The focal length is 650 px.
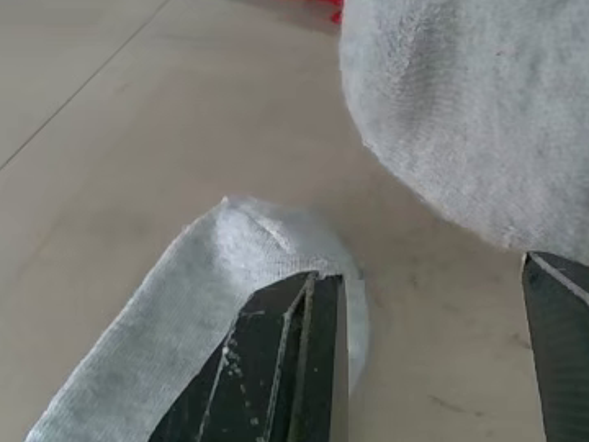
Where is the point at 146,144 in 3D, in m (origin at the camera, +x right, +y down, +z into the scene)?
(-0.067, -0.035, 0.305)

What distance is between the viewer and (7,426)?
0.613ft

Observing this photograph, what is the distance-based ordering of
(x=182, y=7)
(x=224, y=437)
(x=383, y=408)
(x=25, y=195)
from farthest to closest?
(x=182, y=7)
(x=25, y=195)
(x=383, y=408)
(x=224, y=437)

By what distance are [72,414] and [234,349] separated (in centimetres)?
13.7

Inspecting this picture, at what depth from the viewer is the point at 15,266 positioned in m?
0.240

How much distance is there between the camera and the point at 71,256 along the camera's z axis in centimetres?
24.4

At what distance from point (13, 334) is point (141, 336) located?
40mm

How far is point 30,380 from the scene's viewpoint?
0.655 feet

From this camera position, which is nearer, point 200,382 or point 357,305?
point 200,382

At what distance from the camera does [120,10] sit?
42.5cm

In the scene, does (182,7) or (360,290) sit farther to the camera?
(182,7)

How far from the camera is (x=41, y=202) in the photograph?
0.884ft

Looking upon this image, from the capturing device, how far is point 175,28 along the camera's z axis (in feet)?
1.330

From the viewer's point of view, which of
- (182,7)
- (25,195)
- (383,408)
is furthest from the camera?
(182,7)

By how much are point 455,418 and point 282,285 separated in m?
0.122

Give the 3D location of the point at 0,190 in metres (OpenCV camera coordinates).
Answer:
(-0.119, -0.012, 0.277)

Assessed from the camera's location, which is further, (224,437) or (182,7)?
(182,7)

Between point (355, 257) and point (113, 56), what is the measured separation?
0.209 meters

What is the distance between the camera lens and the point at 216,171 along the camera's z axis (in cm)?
28.8

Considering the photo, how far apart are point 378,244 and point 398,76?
0.419 feet

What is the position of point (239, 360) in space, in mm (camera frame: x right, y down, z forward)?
(-6, 15, 70)

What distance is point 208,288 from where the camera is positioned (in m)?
0.229

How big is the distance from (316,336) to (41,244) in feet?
0.651
